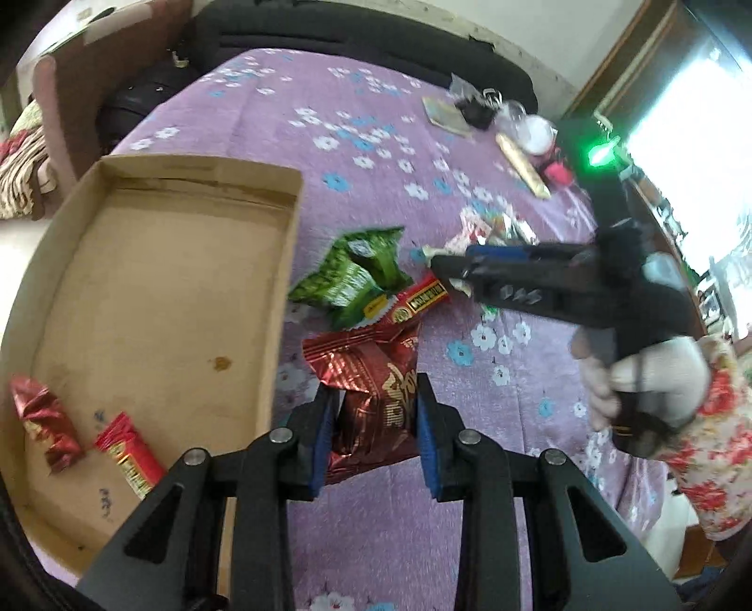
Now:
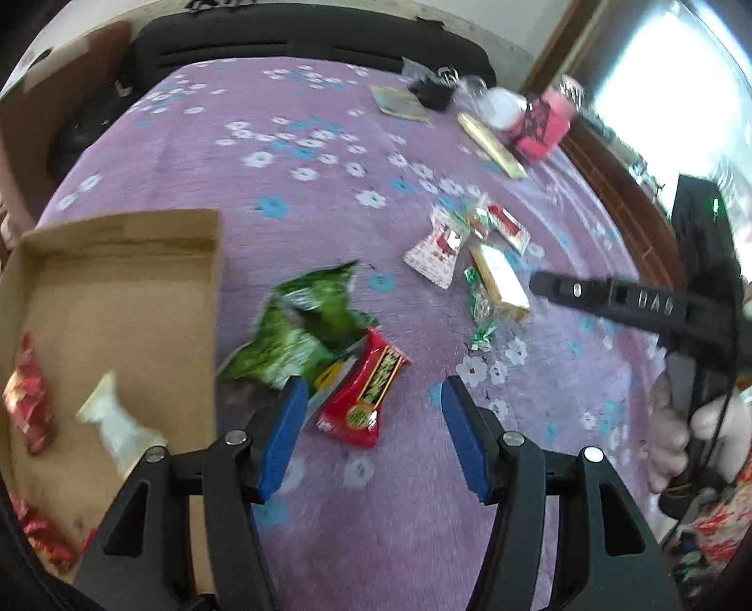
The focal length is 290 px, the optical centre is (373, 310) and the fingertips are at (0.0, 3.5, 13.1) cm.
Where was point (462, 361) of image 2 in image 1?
[476, 328]
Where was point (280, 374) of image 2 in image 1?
[341, 293]
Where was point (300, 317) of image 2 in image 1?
[358, 261]
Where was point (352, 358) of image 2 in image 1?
[394, 298]
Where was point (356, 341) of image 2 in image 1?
[398, 288]
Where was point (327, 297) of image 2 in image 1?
[380, 249]
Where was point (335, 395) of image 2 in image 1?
[379, 325]
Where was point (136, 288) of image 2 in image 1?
[212, 223]
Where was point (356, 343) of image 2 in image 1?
[397, 290]
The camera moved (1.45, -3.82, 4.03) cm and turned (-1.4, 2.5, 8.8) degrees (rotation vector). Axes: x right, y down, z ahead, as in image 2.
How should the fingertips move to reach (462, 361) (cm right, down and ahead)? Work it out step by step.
In image 1: (476, 328)
Lens distortion: small
Without the rotation = (476, 328) rotated by (1.4, -2.5, -8.8) degrees = (463, 306)
Disparity in y = 306 - 361 = -55 px
Pixels from centre = 306 - 310 = -4 px
Depth = (focal length · move down - pixels from centre · move ahead) / disparity = (290 · (-3.82) - (-4) · 4.03) / (-55) = (-1107.8 - (-16.12)) / (-55) = -1091.68 / (-55) = 19.8 cm
Right of the camera ≈ 6.3 cm
Down from the camera ≈ 3.7 cm
Offset = (right, down, depth) - fingertips = (6.3, 3.7, 19.8) - (0.0, 3.5, 13.1) = (6.3, 0.2, 6.7) cm
Is that point where the fingertips would close? no
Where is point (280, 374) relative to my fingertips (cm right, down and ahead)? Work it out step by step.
In image 1: (341, 293)
Lens distortion: small
Without the rotation = (341, 293) rotated by (1.4, -2.5, -8.8) degrees = (325, 292)
Disparity in y = 292 - 374 = -82 px
Pixels from centre = 292 - 310 = -18 px
Depth = (focal length · move down - pixels from centre · move ahead) / disparity = (290 · (-3.82) - (-18) · 4.03) / (-82) = (-1107.8 - (-72.54)) / (-82) = -1035.26 / (-82) = 12.6 cm
Right of the camera ≈ -4.3 cm
Down from the camera ≈ 3.0 cm
Offset = (right, down, depth) - fingertips = (-4.3, 3.0, 12.6) - (0.0, 3.5, 13.1) = (-4.3, -0.5, -0.5) cm
Is that point where the fingertips would close? maybe
